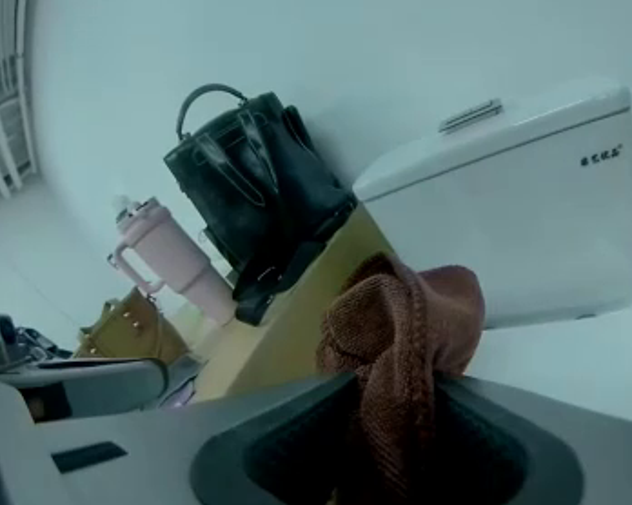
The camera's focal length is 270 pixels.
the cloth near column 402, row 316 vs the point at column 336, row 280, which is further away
The point at column 336, row 280 is further away.
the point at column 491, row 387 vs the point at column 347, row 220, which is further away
The point at column 347, row 220 is further away.
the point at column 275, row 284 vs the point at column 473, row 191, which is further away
The point at column 275, row 284 is further away.
